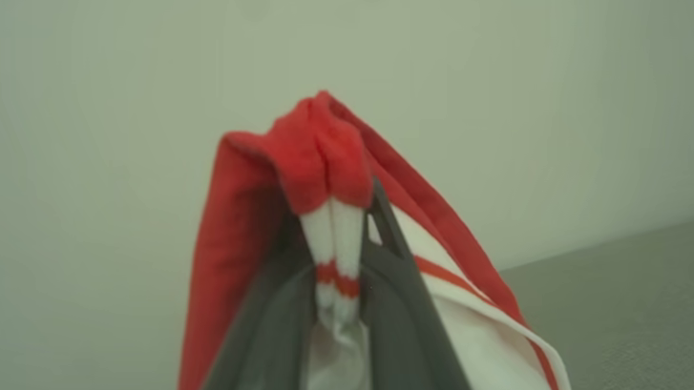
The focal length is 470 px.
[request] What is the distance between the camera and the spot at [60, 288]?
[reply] about 0.534 m
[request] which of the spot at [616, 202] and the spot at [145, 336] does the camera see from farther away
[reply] the spot at [616, 202]
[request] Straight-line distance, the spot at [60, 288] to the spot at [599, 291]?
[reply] about 0.627 m
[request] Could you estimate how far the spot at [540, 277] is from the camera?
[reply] about 0.603 m
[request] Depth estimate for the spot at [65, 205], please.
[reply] about 0.510 m
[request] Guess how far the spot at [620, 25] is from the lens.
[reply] about 0.617 m
